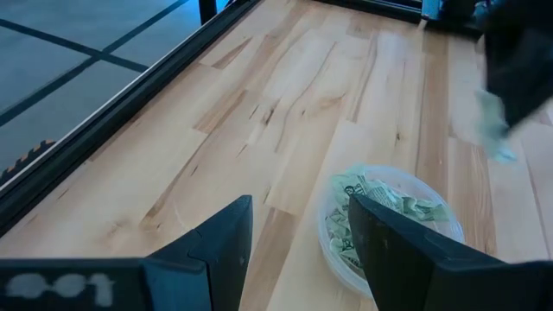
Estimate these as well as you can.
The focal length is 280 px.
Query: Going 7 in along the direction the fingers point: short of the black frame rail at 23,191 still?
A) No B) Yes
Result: A
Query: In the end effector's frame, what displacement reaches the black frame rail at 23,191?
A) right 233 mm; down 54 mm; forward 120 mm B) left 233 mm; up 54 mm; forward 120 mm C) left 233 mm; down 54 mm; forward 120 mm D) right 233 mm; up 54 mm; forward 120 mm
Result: C
